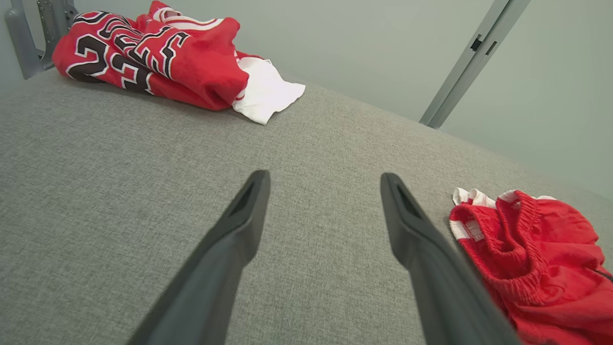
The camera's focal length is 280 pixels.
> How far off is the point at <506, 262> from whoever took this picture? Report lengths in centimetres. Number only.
22.7
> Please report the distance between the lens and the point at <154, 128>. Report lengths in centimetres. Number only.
24.6
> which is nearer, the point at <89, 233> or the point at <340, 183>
point at <89, 233>
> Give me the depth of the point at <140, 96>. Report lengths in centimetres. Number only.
27.3
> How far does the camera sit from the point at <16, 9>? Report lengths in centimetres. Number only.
50.9
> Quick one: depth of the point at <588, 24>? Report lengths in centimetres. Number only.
55.4
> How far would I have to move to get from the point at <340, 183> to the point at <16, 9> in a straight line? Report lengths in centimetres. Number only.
72.4
